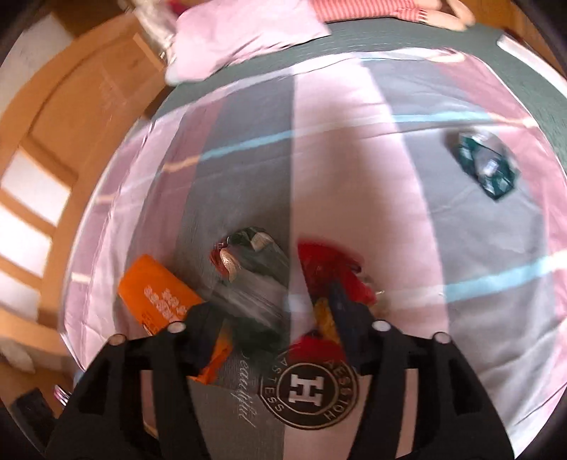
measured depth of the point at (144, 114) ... 58.5cm.
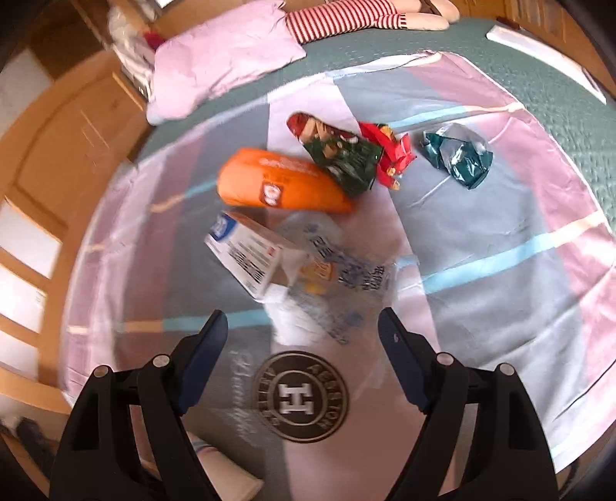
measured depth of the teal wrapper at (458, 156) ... 16.8cm.
